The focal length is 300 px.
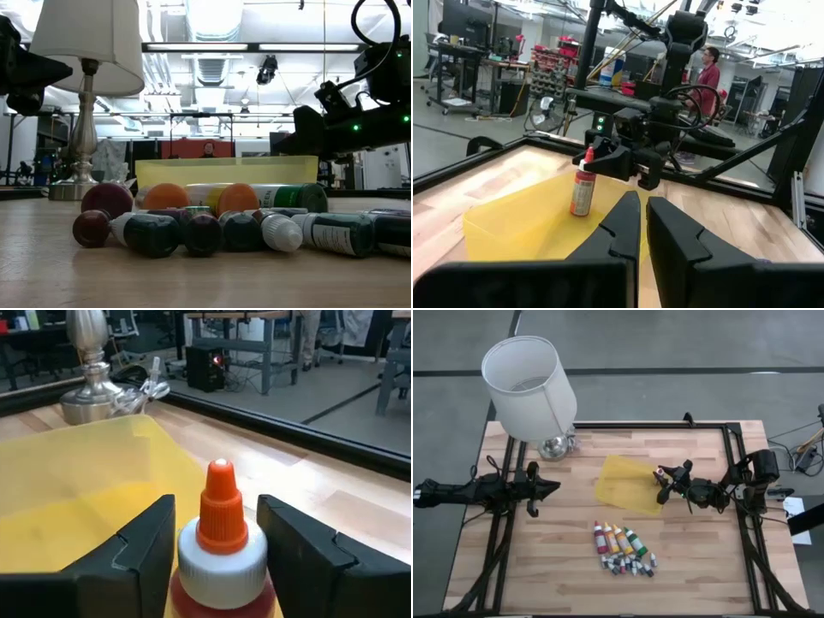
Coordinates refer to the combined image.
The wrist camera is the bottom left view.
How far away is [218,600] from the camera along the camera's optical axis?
0.086 meters

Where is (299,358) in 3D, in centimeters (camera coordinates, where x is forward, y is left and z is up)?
(362.5, -111.7, 126.5)

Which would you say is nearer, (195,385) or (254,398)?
(254,398)

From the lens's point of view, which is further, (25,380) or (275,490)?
(25,380)

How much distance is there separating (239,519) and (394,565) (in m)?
0.038

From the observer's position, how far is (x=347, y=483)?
286 mm

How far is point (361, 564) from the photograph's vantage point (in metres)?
0.064

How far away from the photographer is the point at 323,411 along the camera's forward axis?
2.847m

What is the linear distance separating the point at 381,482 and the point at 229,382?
3496mm

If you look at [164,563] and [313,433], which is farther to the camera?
[313,433]

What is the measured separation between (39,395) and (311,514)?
1.745 ft

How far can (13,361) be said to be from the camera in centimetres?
379.4

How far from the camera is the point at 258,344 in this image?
3140 millimetres

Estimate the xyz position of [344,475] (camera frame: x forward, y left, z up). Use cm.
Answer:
(29.9, -13.5, -1.1)

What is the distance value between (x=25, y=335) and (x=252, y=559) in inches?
171.19

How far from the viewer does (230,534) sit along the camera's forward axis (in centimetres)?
8.7

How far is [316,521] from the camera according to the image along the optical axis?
0.282ft
